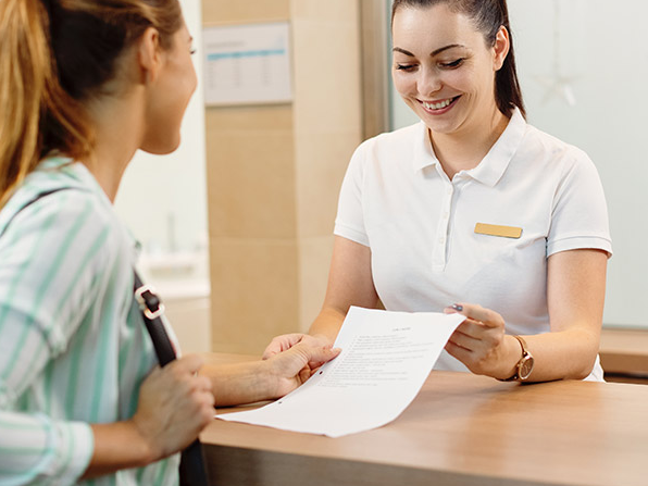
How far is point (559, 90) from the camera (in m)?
3.930
